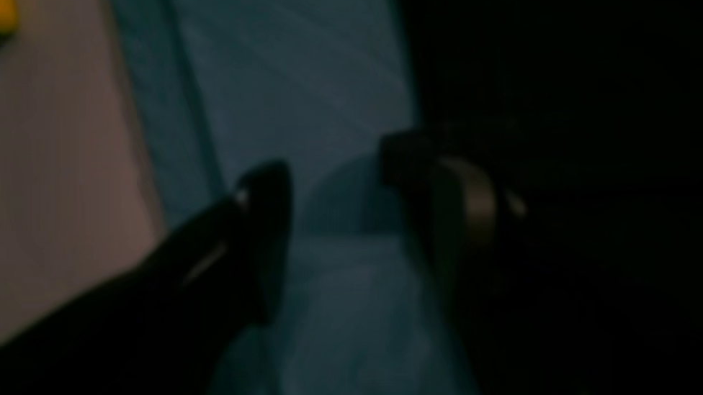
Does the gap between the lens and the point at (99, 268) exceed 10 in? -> no
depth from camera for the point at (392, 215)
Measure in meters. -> 0.159 m
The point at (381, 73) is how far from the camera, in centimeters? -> 15.7 cm
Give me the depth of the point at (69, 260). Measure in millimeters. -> 179 mm
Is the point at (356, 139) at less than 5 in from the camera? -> no
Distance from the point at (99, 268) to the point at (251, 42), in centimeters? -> 11.9 cm
